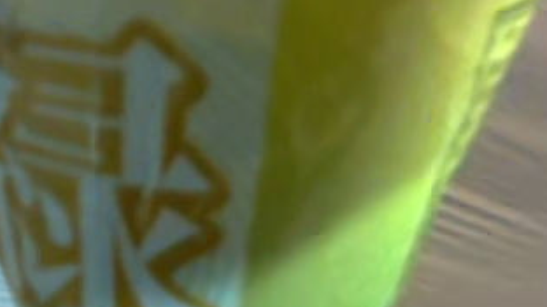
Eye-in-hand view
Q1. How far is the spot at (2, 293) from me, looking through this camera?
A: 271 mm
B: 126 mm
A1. B

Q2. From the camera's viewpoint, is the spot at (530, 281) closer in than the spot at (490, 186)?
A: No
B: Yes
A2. A

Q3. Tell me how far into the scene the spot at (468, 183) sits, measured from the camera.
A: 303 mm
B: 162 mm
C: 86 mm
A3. B

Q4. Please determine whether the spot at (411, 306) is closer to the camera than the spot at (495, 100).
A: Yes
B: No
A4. B

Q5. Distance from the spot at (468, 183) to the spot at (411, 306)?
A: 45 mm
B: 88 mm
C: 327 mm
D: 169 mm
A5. A

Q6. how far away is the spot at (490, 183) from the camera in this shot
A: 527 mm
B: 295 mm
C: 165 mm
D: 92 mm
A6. C

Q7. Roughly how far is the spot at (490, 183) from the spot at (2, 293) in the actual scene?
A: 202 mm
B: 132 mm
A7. B

